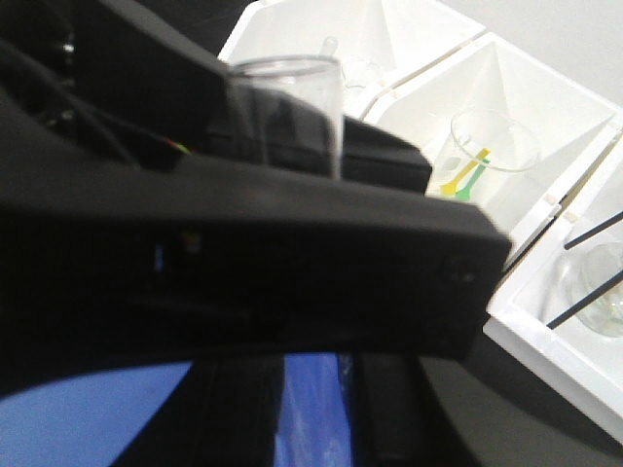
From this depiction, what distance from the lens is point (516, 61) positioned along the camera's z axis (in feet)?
1.638

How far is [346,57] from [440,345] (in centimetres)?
53.5

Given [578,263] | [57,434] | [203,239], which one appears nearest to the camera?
[203,239]

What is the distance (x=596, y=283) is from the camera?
373 mm

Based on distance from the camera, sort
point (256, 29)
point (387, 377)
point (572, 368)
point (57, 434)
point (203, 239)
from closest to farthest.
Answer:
1. point (203, 239)
2. point (387, 377)
3. point (57, 434)
4. point (572, 368)
5. point (256, 29)

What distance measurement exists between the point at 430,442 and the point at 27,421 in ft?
1.049

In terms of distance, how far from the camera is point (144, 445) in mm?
69

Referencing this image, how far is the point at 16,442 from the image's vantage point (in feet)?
0.973

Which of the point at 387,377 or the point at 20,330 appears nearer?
the point at 20,330

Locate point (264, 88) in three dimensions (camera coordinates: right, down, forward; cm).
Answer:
(-0.8, -2.2, 8.0)

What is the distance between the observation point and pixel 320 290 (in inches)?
2.39

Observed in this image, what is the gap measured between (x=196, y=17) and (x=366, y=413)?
2.174ft

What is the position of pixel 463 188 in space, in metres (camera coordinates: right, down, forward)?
(0.128, -0.027, 0.404)

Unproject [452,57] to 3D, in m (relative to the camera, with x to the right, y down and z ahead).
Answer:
(0.140, -0.161, 0.481)

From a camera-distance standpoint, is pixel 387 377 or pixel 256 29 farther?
pixel 256 29

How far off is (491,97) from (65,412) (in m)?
0.468

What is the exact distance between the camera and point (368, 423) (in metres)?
0.079

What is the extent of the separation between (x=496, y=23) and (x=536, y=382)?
37.6 centimetres

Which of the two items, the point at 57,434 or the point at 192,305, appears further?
the point at 57,434

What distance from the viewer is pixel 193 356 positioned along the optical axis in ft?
0.217

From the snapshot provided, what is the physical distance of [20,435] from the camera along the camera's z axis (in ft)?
0.983

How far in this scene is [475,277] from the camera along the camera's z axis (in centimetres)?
6.5
